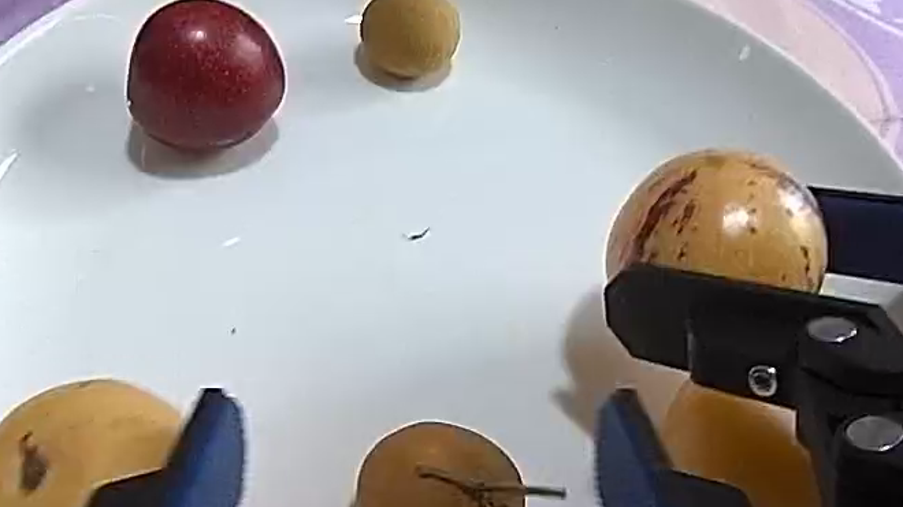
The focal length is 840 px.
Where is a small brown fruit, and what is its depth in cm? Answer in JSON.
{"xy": [411, 30], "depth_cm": 23.8}
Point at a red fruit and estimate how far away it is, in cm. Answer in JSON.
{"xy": [207, 94], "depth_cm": 20.1}
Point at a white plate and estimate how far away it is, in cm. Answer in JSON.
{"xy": [361, 278], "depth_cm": 19.8}
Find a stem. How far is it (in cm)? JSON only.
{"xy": [486, 494], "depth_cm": 12.9}
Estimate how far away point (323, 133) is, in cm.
23.2
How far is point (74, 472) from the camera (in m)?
0.12
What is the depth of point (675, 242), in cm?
14.7
